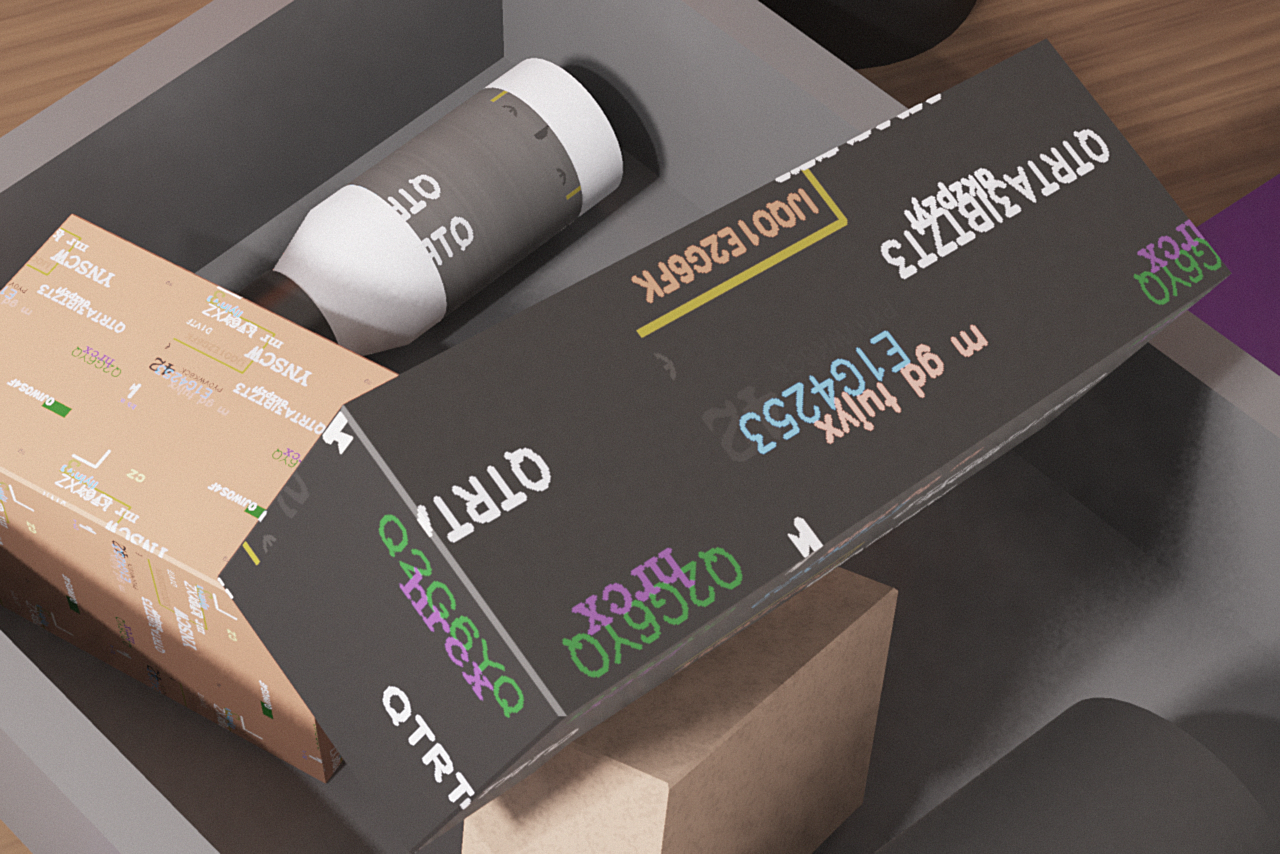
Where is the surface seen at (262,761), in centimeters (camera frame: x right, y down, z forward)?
(-8.8, 7.8, 59.2)

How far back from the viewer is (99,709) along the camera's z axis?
599 mm

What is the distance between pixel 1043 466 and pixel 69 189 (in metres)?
0.251

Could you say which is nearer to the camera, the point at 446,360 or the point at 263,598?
the point at 446,360

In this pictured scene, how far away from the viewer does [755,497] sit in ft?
1.504

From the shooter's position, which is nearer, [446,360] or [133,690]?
[446,360]

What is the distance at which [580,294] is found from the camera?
0.462 meters

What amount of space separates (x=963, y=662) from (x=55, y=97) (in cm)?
30.4

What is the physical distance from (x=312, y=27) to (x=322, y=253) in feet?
0.200

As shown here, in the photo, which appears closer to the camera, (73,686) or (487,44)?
(73,686)

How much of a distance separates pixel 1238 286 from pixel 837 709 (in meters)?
0.208

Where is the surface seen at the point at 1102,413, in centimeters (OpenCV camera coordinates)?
(11.1, -0.3, 60.8)

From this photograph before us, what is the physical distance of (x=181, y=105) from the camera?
2.054ft

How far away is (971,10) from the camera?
2.434 feet

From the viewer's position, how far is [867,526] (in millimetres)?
496

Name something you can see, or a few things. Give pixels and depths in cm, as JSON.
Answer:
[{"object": "box", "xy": [721, 744], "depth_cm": 49.4}]

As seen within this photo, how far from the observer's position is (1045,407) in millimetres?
532

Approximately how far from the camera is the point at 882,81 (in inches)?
28.54
